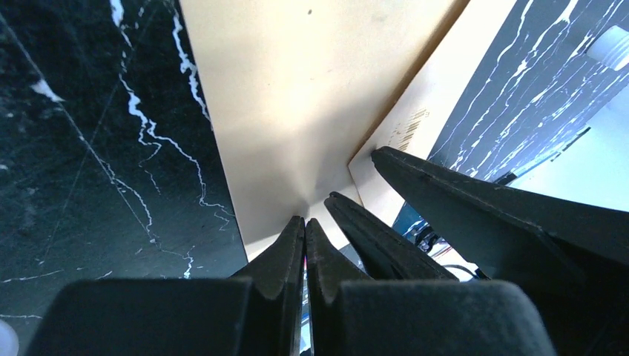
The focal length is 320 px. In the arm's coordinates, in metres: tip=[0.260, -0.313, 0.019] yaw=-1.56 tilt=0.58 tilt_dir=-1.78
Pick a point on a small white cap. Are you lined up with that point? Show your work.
Small white cap: pixel (608, 51)
Going straight down, the gripper lands at: (301, 215)
Gap right in the image ≈ 0.220 m
Gap up in the image ≈ 0.012 m
Image right, in the arm's axes = (cos(yaw), sin(yaw)) = (cos(-1.56), sin(-1.56)) = (0.011, -1.000)
Image up, in the arm's axes = (-sin(yaw), cos(yaw)) = (1.000, 0.011)
Move = gap right × image right + gap up × image up = 0.220 × (0.011, -1.000) + 0.012 × (1.000, 0.011) = (0.014, -0.220) m
Goal = tip + move = (0.260, -0.313) + (0.014, -0.220) = (0.274, -0.533) m
Distance to move = √(0.014² + (-0.220)²) = 0.220 m
Lined up (within 0.02 m)? 0.220 ≥ 0.02, so no
